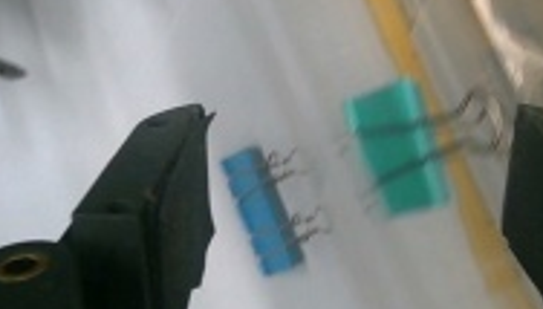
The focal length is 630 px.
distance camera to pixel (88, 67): 44.2 centimeters.
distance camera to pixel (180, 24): 44.3 centimeters.
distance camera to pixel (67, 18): 44.6 centimeters.
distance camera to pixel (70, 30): 44.5 centimeters.
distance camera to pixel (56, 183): 43.6 centimeters.
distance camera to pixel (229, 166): 42.2 centimeters.
